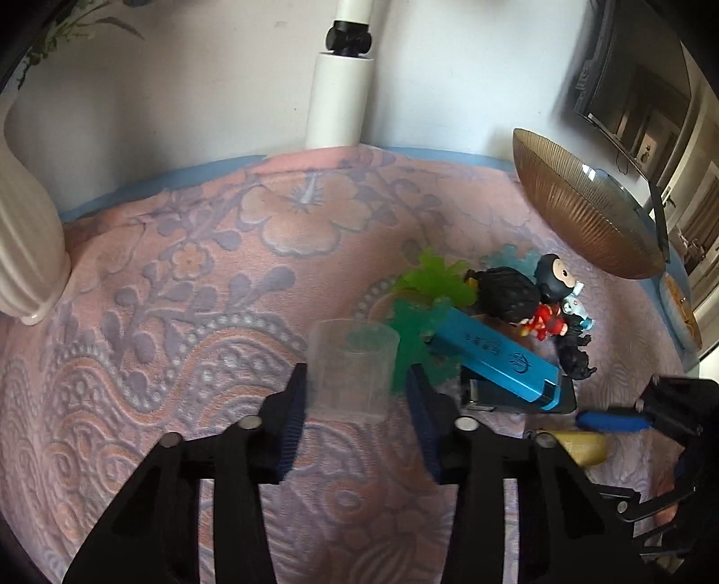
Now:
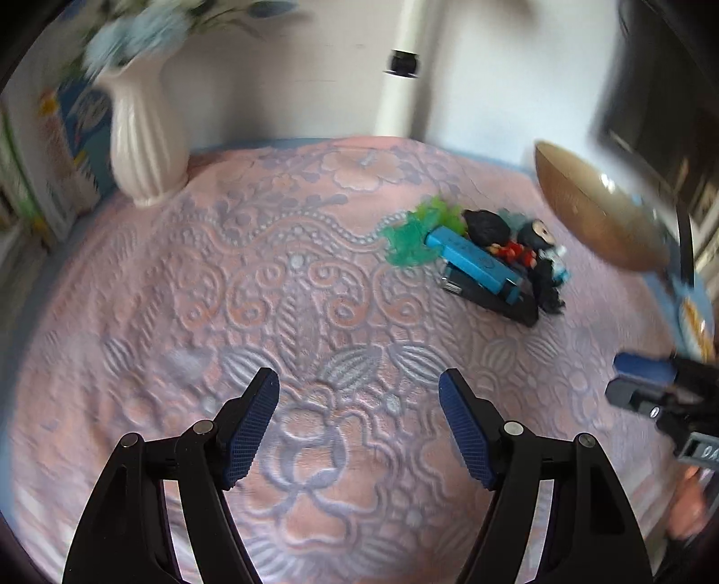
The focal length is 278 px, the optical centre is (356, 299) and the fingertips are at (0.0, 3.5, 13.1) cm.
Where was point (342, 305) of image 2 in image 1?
[342, 491]
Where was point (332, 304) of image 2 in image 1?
[327, 494]
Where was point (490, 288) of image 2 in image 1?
[525, 397]
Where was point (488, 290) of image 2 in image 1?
[522, 400]
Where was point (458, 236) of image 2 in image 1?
[472, 320]
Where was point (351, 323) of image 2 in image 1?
[363, 514]
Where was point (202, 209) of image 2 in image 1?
[88, 334]
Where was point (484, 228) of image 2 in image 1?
[511, 303]
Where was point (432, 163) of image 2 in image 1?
[399, 181]
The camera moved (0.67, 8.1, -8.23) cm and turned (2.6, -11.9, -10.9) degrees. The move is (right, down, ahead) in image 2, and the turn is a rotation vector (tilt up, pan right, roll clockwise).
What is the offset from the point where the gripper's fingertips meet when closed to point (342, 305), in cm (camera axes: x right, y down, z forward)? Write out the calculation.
Match in image 1: (342, 491)
Lens distortion: too large to triangulate
Depth ≈ 17.6 cm
Right of the camera = (x - centre x) · depth / focal length = (342 - 356) · 17.6 / 278 = -0.9 cm
Down from the camera = (y - centre y) · depth / focal length = (305 - 299) · 17.6 / 278 = 0.4 cm
Offset = (right, down, depth) - fingertips = (-0.9, 0.4, 17.6) - (0.0, 3.5, 13.1) = (-0.9, -3.1, 4.5) cm
If I closed now, would that point be between the fingertips? no
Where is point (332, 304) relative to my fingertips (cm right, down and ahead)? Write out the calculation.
Match in image 1: (327, 494)
Lens distortion: too large to triangulate
Depth ≈ 17.5 cm
Right of the camera = (x - centre x) · depth / focal length = (332 - 356) · 17.5 / 278 = -1.5 cm
Down from the camera = (y - centre y) · depth / focal length = (304 - 299) · 17.5 / 278 = 0.3 cm
Offset = (right, down, depth) - fingertips = (-1.5, 0.3, 17.5) - (0.0, 3.5, 13.1) = (-1.5, -3.2, 4.4) cm
If I closed now, would that point be between the fingertips? no
